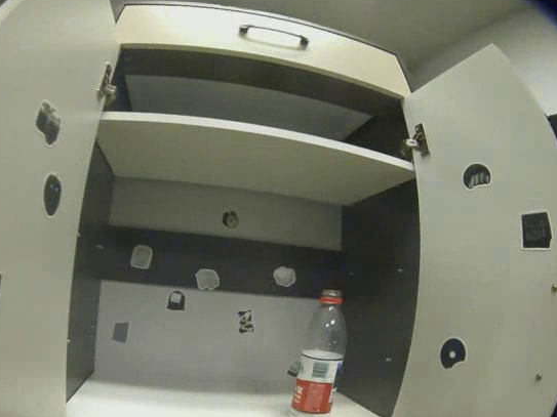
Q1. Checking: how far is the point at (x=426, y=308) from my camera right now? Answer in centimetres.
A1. about 41.9 cm

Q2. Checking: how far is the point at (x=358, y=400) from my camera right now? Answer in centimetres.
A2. about 50.5 cm

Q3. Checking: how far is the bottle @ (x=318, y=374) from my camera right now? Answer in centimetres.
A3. about 38.1 cm

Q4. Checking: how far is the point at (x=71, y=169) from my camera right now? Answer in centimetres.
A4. about 28.2 cm

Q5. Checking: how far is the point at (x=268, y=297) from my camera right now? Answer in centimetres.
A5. about 65.8 cm

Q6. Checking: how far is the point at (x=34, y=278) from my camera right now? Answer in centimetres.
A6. about 20.1 cm

